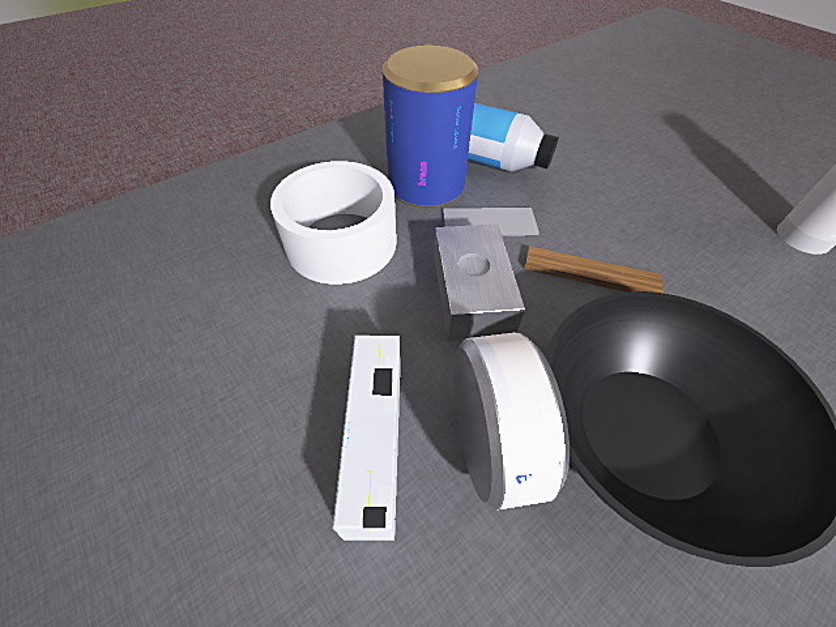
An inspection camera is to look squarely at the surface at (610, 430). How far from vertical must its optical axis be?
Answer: 0 degrees
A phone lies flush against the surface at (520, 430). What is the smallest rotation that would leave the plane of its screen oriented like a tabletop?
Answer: 28 degrees
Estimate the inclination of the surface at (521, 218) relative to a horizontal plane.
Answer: 0 degrees
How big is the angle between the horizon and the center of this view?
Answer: 53 degrees
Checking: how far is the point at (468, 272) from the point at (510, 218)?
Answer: 4.1 inches
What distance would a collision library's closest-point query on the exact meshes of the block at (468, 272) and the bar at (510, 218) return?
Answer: 0.8 inches
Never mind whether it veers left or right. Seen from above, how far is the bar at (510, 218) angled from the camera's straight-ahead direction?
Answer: 87 degrees
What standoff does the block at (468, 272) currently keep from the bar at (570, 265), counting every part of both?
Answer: 0.9 inches
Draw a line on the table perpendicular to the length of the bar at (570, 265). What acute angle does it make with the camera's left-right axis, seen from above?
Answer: 74 degrees
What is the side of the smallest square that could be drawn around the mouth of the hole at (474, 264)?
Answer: 0.9 inches
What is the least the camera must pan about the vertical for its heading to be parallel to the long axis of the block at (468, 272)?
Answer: 6 degrees
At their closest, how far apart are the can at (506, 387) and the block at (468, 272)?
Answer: 1.3 inches
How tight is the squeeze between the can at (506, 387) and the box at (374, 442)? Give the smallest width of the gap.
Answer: 1.3 inches
